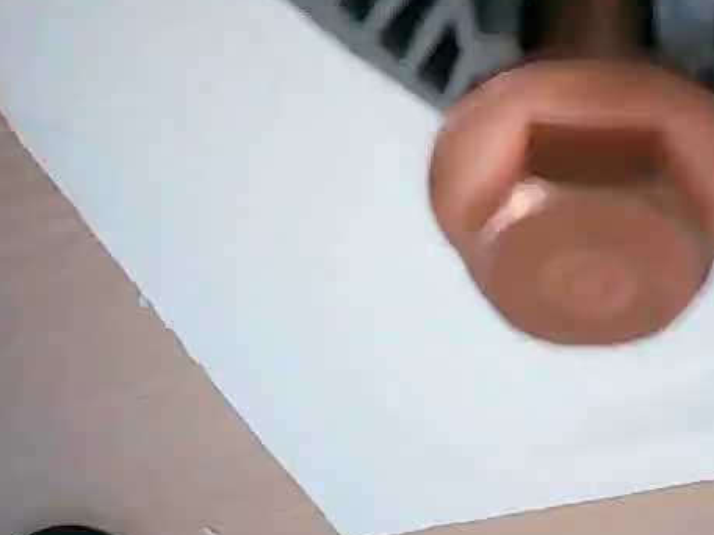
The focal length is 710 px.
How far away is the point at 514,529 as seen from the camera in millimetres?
260

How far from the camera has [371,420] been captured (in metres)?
0.258

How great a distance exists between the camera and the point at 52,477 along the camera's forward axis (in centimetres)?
26.4

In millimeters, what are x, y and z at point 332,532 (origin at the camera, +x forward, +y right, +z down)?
(269, -9, 101)

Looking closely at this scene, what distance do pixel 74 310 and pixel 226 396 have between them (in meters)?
0.060

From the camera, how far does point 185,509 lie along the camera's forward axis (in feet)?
0.870

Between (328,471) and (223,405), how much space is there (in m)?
0.047

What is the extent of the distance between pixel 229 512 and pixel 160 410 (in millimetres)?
46

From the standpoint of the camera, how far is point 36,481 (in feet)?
0.862

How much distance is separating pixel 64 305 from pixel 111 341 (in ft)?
0.065

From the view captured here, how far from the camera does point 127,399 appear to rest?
260 millimetres

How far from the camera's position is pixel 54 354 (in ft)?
0.848

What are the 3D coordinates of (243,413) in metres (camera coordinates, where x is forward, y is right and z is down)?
(0.261, -0.042, 0.054)

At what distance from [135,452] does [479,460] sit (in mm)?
127

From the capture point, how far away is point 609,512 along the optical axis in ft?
0.832

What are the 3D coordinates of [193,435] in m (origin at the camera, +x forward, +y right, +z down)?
(0.262, -0.060, 0.062)

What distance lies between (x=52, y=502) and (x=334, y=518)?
0.102 meters

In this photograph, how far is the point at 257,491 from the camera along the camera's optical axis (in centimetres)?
26.6
